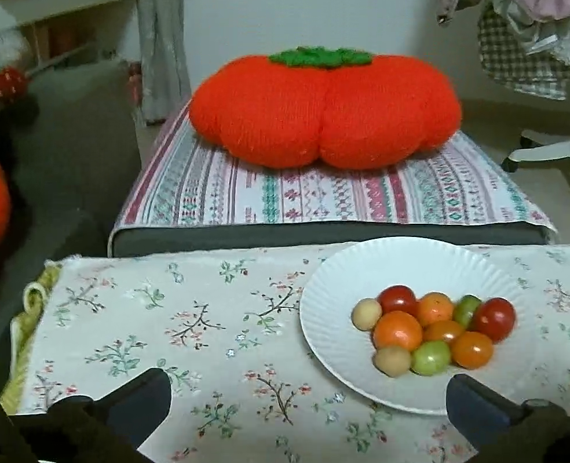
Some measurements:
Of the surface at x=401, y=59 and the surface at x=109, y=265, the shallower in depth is the surface at x=109, y=265.
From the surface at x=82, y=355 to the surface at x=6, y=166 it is 34.4 cm.
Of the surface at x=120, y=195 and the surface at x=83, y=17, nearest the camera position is the surface at x=120, y=195.
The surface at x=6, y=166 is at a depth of 52.0 cm.
